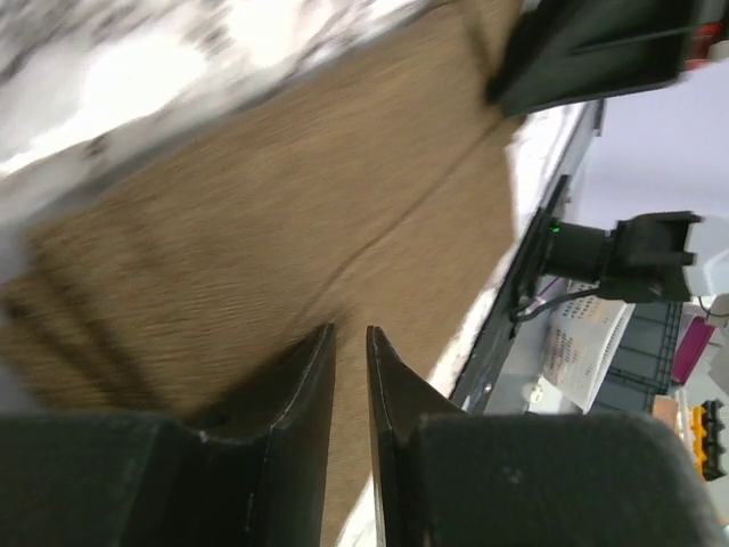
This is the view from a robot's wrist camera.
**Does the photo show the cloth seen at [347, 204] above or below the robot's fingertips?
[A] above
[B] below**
A

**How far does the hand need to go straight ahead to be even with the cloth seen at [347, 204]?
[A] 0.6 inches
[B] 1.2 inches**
B

